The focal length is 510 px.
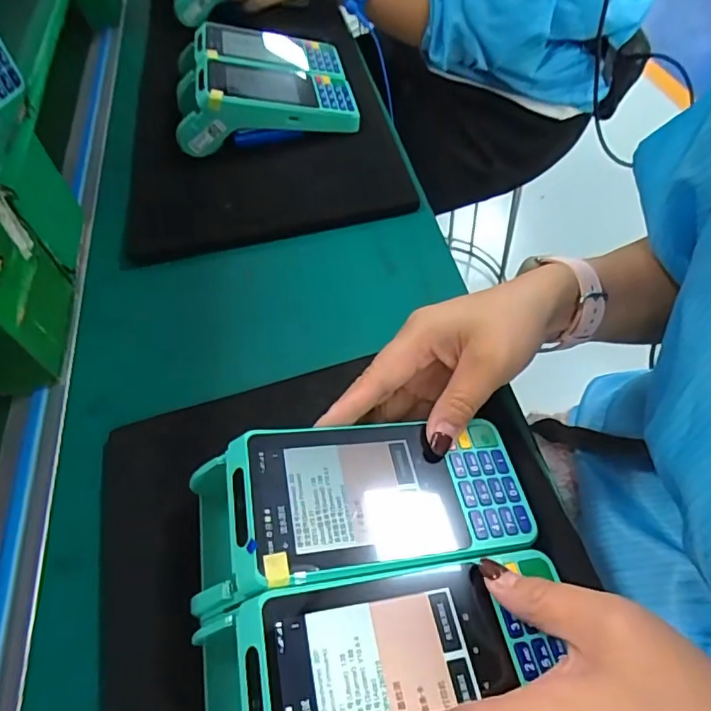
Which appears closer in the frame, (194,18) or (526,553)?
(526,553)

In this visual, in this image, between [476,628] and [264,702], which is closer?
[264,702]

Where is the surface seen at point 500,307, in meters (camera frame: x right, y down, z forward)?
(0.079, -0.026, 0.281)

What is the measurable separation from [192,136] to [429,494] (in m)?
0.39

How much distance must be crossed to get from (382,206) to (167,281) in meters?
0.19

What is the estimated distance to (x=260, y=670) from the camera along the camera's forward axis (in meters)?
0.20

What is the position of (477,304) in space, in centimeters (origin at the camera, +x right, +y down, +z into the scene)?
(6.7, -2.8, 28.4)

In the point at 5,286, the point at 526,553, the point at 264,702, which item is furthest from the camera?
the point at 5,286

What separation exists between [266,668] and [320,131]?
444 millimetres

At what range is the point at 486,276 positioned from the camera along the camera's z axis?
4.667 ft

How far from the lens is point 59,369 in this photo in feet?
1.20

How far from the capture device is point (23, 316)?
34.0 cm

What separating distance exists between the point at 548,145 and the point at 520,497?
708mm

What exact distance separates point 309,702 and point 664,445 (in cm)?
21.8

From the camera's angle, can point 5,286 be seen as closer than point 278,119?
Yes

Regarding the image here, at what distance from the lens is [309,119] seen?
47.9cm

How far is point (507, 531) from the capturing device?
0.831 feet

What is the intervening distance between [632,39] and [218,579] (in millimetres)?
890

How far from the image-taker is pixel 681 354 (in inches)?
10.59

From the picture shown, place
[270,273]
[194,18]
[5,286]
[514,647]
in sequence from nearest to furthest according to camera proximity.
[514,647]
[5,286]
[270,273]
[194,18]

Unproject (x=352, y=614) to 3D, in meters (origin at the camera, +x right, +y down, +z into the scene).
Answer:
(-0.001, 0.109, 0.217)

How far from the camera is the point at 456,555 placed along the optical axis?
0.24 metres

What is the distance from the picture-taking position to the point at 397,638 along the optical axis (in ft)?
0.71
